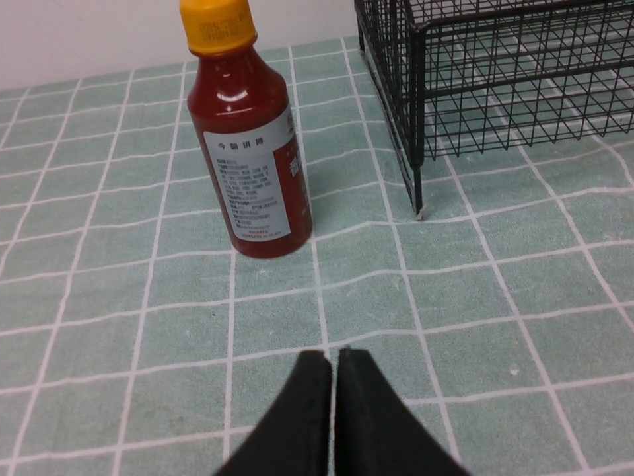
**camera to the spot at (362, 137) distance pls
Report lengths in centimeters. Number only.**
42.5

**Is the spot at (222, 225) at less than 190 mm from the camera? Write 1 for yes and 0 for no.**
0

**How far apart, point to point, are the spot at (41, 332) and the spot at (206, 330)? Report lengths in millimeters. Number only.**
91

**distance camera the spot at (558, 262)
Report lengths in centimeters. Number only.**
31.1

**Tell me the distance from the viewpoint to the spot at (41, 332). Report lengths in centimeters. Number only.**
31.9

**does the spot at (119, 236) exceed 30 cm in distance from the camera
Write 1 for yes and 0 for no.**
1

